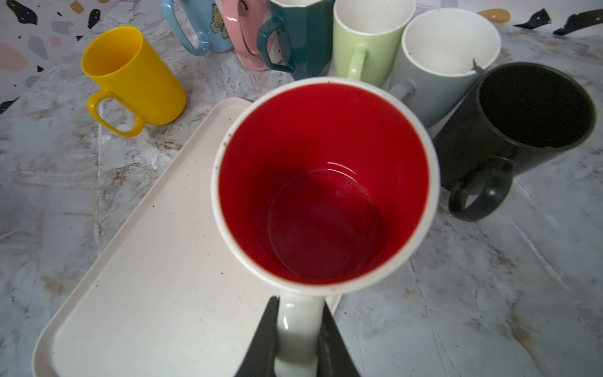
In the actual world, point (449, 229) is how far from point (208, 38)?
Approximately 431 mm
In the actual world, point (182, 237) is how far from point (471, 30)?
Approximately 376 mm
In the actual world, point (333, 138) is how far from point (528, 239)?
Approximately 254 mm
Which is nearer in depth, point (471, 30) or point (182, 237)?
Point (471, 30)
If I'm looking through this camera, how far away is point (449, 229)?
Approximately 232 mm
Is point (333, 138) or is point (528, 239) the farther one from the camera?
Point (528, 239)
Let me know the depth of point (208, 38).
Approximately 348 mm
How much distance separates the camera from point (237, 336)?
Approximately 221 mm
